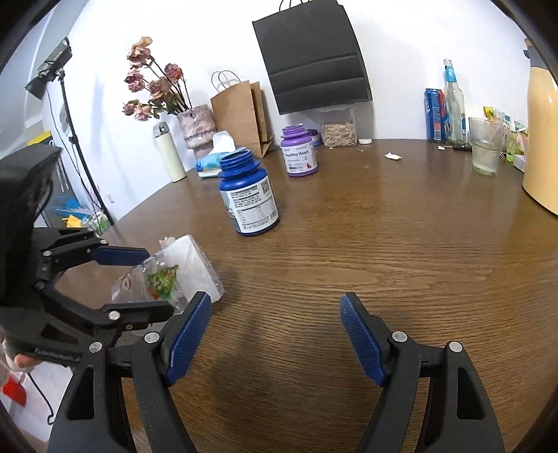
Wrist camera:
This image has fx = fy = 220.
Question: Find the distance between point (322,328) and the camera. In cm, please.
Answer: 14.5cm

Question: How far into the scene is point (359,398), counting from the camera? In cm, please.
Answer: 9.4cm

Question: Camera distance of point (394,85)? In cm, please.
Answer: 44.5cm

